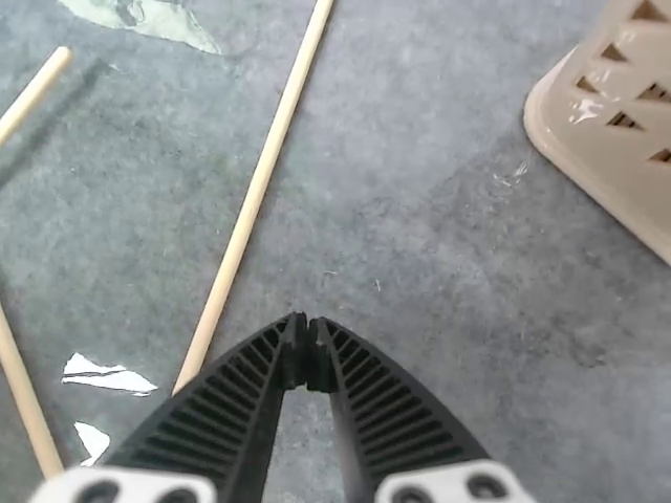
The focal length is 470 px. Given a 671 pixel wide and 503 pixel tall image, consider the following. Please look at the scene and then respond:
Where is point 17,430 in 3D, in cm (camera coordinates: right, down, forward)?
(-11.2, 6.1, 16.0)

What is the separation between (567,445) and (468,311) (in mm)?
53

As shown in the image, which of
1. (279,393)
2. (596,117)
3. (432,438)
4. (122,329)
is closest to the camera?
(432,438)

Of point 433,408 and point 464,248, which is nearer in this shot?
point 433,408

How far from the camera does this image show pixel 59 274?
16.9cm

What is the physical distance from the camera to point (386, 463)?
79 mm

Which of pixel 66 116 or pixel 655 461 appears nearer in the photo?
pixel 655 461

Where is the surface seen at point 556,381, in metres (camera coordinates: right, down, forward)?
(0.070, 0.043, 0.159)

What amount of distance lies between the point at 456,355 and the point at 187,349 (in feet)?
0.304

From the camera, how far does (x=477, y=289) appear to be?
16.5 centimetres

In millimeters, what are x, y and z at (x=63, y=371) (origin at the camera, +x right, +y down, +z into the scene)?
(-97, 41, 163)

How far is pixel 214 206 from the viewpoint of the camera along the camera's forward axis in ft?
0.566

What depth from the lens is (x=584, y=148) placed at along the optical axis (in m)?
0.157

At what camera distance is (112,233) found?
172 millimetres

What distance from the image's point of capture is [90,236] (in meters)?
0.172

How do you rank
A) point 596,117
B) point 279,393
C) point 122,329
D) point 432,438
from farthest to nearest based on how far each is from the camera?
point 122,329
point 596,117
point 279,393
point 432,438

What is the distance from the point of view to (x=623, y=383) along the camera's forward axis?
158mm

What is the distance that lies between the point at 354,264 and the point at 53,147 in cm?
12.2

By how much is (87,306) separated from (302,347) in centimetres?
9.1

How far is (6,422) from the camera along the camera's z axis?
16.0 cm

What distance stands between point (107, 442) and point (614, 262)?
0.603 ft

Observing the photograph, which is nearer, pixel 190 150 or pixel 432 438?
pixel 432 438

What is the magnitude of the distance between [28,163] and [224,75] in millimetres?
80
